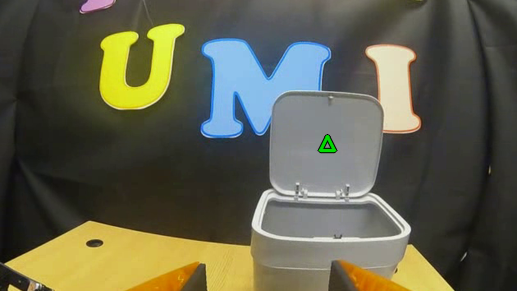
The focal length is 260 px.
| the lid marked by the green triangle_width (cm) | 19.6 |
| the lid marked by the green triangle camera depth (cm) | 43.5 |
